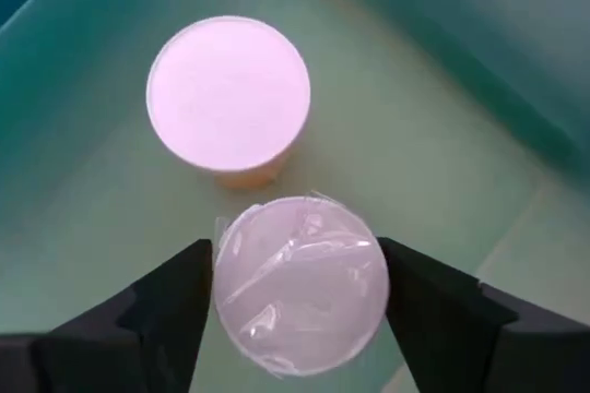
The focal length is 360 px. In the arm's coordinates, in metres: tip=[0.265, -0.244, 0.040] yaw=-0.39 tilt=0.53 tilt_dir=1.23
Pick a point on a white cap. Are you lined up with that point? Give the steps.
White cap: pixel (299, 286)
Where the gripper would land: (301, 257)
Error right in the image ≈ -0.002 m
Error up in the image ≈ -0.007 m
Image right, in the arm's axes = (cos(yaw), sin(yaw)) = (cos(-0.39), sin(-0.39)) = (0.925, -0.380)
Image up, in the arm's axes = (-sin(yaw), cos(yaw)) = (0.380, 0.925)
Move = error right · image right + error up · image up = -0.002 · (0.925, -0.380) + (-0.007) · (0.380, 0.925) = (-0.005, -0.006) m
Goal = tip + move = (0.265, -0.244) + (-0.005, -0.006) = (0.260, -0.250) m
Distance to move = √((-0.005)² + (-0.006)²) = 0.008 m
Lined up (within 0.02 m)? 0.008 < 0.02, so yes
